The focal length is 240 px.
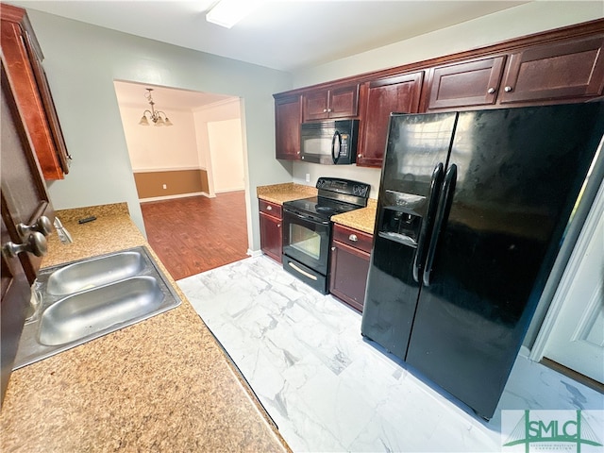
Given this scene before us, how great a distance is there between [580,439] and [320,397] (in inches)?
58.9

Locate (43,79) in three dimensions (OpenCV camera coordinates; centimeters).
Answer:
(-159, -91, 148)

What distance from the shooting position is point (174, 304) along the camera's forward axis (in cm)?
103

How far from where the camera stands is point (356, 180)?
2711 millimetres

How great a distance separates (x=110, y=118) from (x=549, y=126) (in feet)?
9.61

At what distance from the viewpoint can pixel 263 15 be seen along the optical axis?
1719 mm

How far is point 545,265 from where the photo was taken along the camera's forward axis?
1103 mm

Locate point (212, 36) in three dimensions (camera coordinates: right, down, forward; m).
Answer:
(-0.77, -1.63, 2.06)

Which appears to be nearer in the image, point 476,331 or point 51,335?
point 51,335

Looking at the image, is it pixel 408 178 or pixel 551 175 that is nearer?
pixel 551 175

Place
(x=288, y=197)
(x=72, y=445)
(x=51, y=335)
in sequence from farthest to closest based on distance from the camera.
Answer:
1. (x=288, y=197)
2. (x=51, y=335)
3. (x=72, y=445)

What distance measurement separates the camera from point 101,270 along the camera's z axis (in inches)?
56.1

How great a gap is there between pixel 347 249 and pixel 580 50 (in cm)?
180

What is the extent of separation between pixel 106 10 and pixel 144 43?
1.44ft

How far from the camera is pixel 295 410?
1.50m

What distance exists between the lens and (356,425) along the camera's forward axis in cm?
142

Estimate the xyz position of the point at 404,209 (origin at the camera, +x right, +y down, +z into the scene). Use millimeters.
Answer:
(643, -104, 1510)

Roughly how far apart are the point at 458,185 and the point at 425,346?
3.50 feet

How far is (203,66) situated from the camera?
244cm

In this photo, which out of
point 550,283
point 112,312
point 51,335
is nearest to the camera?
point 51,335

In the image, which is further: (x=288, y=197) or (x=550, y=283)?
(x=288, y=197)

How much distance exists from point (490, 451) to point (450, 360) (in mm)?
447

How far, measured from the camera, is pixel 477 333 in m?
1.35
